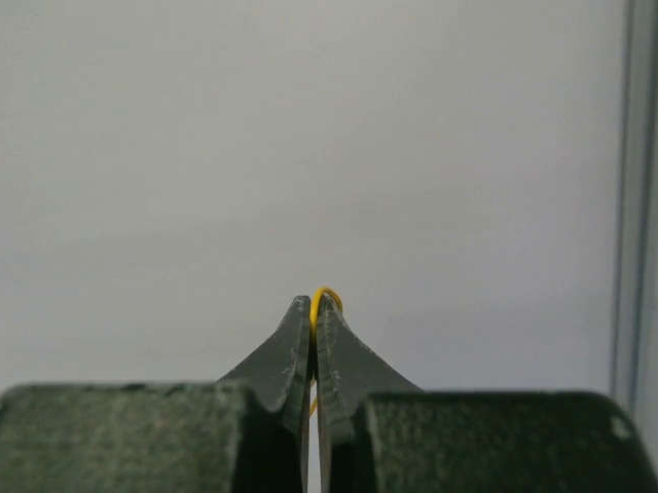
### For the spot at pixel (34, 233) and the spot at pixel (290, 189), which is farther from the camera?
spot at pixel (34, 233)

### Which sits closer to the camera, the spot at pixel (89, 140) or the spot at pixel (424, 71), in this frame?
spot at pixel (424, 71)

### Could you tell me how far apart the spot at pixel (405, 153) and the spot at pixel (89, 140) really are? Use millimeters. Just the number.
395

